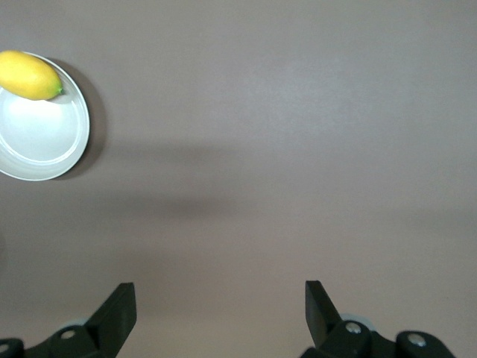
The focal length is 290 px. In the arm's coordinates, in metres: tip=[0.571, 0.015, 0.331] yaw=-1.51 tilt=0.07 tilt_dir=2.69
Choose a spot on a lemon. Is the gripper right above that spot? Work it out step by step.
Lemon: pixel (27, 76)
Where the gripper would land: (238, 181)
Gap right in the image ≈ -0.294 m
Gap up in the image ≈ 0.164 m
Image right, in the arm's axes = (cos(yaw), sin(yaw)) = (cos(-1.51), sin(-1.51)) = (0.061, -0.998)
Image up, in the arm's axes = (-sin(yaw), cos(yaw)) = (0.998, 0.061)
Move = gap right * image right + gap up * image up = -0.294 * (0.061, -0.998) + 0.164 * (0.998, 0.061) = (0.146, 0.303) m
Goal = tip + move = (0.571, 0.015) + (0.146, 0.303) = (0.717, 0.318) m
Length of the move = sqrt(0.146^2 + 0.303^2) = 0.336 m
Lined up (within 0.02 m)? 0.336 >= 0.02, so no
